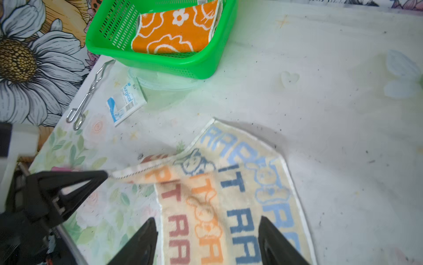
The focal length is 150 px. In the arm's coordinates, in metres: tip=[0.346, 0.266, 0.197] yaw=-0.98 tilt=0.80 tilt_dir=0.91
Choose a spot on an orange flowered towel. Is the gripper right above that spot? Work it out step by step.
Orange flowered towel: pixel (176, 30)
Where the gripper would land: (238, 199)
Offset right in the picture ≈ -0.131 m
Offset up in the picture ≈ 0.390 m
Picture right, in the arm's axes = (cos(yaw), sin(yaw)) = (cos(-0.98), sin(-0.98)) = (0.557, -0.830)
Picture up, in the arm's axes = (-sin(yaw), cos(yaw)) = (0.830, 0.557)
Move = offset right × picture right + offset up × picture up = -0.131 × (0.557, -0.830) + 0.390 × (0.830, 0.557) = (0.251, 0.326) m
Target = tip + move = (0.346, 0.266) + (0.251, 0.326) = (0.597, 0.592) m
Distance to move = √(0.251² + 0.326²) = 0.411 m
Lined up (within 0.02 m)? 0.411 ≥ 0.02, so no
